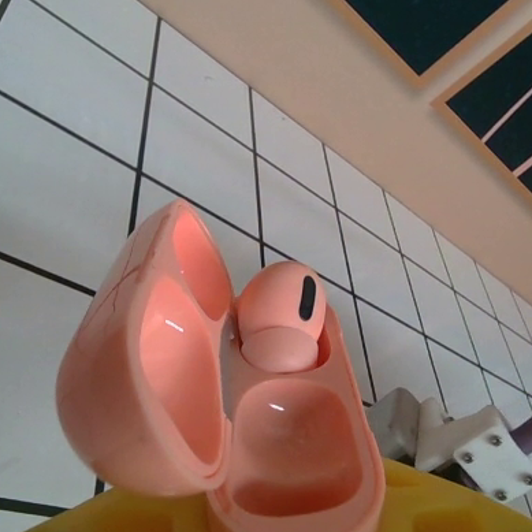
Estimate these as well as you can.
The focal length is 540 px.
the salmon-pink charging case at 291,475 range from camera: 7cm
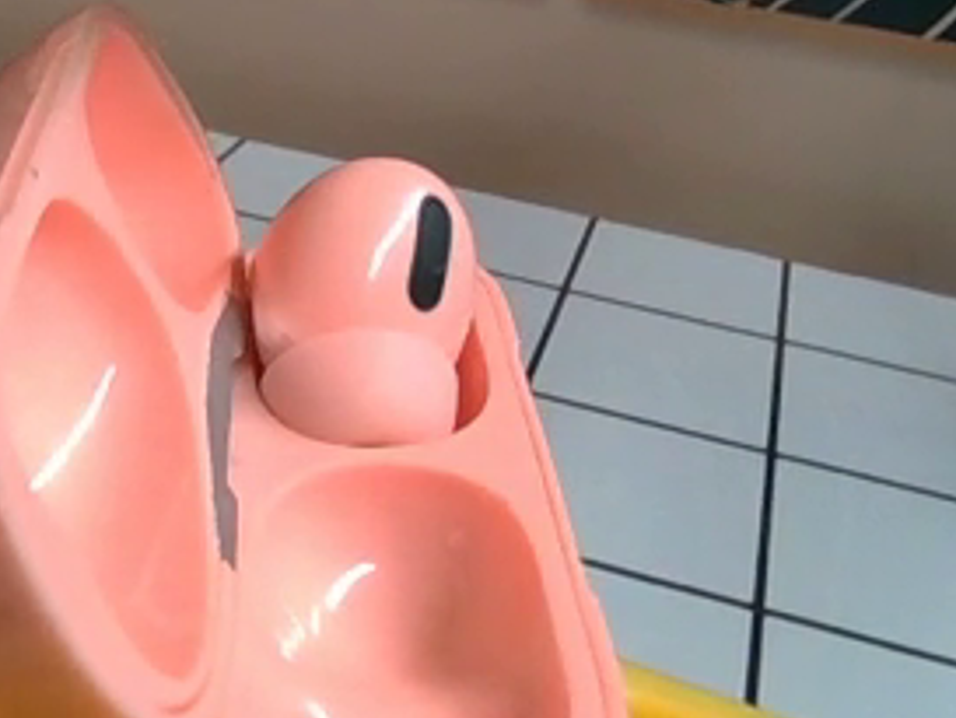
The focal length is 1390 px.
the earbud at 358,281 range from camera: 9cm
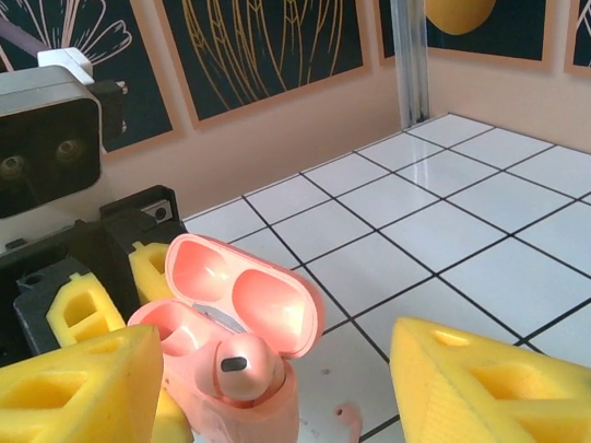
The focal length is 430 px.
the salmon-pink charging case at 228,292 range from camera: 12cm
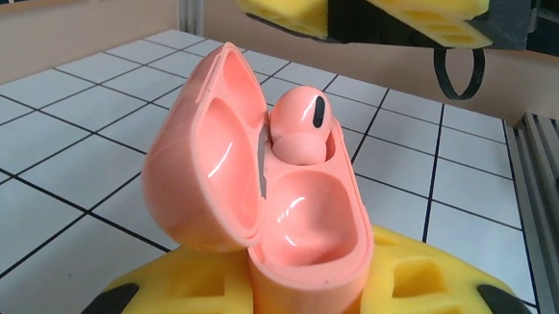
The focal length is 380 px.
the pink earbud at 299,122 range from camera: 9cm
